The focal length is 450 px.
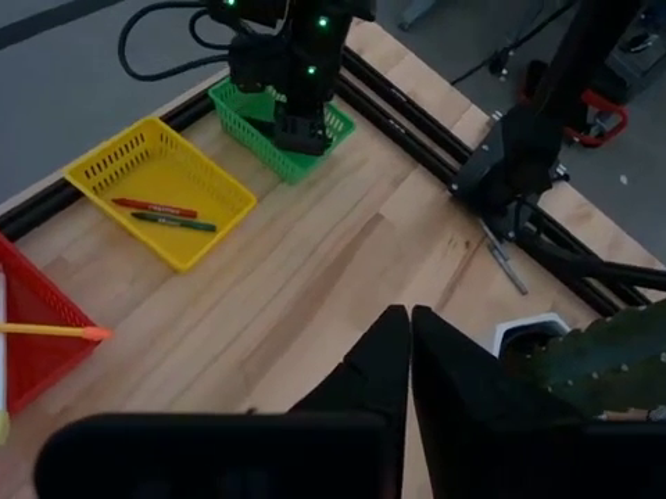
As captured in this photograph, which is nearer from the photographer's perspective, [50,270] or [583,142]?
[50,270]

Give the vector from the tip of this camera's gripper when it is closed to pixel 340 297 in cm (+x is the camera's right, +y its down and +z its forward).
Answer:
(-1.0, 3.7, 43.0)

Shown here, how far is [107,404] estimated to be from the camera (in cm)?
43.1

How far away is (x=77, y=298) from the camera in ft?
1.514

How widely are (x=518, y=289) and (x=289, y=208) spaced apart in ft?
1.104

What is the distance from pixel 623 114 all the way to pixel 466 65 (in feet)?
2.474

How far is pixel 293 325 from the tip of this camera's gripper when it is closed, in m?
0.412

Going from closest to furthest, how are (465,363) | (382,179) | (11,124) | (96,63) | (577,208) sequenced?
(465,363), (382,179), (577,208), (11,124), (96,63)

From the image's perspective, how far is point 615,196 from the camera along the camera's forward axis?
2.033 m

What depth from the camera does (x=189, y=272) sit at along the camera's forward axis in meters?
0.503

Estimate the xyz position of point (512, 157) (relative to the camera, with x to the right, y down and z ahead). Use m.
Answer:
(0.225, -0.116, 0.544)

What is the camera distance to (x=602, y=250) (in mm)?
692

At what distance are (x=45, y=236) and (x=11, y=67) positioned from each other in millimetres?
1338

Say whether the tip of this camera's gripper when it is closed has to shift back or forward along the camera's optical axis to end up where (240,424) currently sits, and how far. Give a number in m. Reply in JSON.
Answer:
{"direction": "back", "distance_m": 0.072}

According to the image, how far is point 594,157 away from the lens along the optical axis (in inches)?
82.67

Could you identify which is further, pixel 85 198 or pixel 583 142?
pixel 583 142

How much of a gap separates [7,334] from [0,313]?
2.5 cm

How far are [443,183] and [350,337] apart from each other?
0.282 metres

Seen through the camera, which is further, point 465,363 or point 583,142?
point 583,142

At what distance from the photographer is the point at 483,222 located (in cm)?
64.1

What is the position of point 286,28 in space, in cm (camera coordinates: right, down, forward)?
(-4.7, -22.6, 46.5)

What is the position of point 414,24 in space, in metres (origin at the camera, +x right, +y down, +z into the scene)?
(0.392, -1.081, 2.126)

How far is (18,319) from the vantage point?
436 mm

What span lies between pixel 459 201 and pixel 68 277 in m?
0.496

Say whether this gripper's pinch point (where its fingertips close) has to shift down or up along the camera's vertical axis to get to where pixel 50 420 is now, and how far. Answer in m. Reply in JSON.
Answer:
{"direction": "down", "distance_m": 0.131}

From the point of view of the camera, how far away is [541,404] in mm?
59

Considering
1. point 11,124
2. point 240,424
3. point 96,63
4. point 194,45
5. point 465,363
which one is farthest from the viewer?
point 194,45
